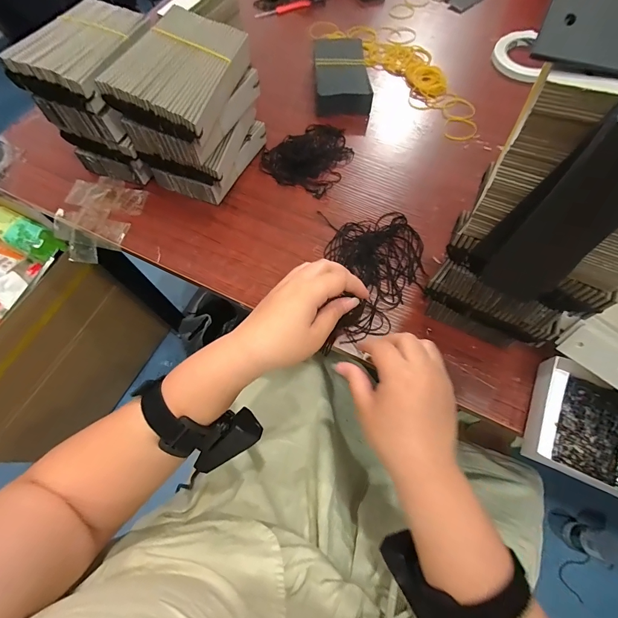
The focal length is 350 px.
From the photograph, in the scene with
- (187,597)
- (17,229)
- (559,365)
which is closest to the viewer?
(187,597)

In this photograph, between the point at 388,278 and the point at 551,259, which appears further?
the point at 388,278

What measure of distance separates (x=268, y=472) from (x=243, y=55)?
47.6cm

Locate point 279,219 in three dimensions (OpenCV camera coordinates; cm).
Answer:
(-3.9, -11.6, 44.7)

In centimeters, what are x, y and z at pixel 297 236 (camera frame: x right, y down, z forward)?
(-1.4, -9.1, 43.4)

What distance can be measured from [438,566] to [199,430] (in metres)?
0.21

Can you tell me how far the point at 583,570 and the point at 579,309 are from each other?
1.02m

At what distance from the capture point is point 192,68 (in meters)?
0.34

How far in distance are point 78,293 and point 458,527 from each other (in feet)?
2.69

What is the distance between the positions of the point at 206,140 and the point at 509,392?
40.4 cm

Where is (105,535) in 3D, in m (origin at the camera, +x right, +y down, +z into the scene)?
(-0.174, 0.194, 0.295)

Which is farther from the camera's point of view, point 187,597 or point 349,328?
point 349,328

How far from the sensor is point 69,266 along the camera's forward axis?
0.71 m

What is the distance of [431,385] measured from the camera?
10.76 inches

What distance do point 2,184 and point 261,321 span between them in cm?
45.3

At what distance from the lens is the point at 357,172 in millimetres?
469

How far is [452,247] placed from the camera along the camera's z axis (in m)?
0.27

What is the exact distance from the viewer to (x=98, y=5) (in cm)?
38.3

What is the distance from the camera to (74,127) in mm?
408

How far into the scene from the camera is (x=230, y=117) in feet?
1.30

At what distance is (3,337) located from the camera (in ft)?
2.14

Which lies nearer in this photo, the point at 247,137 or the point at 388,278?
the point at 388,278

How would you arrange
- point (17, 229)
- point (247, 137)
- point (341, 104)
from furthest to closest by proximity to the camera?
point (17, 229) > point (341, 104) > point (247, 137)
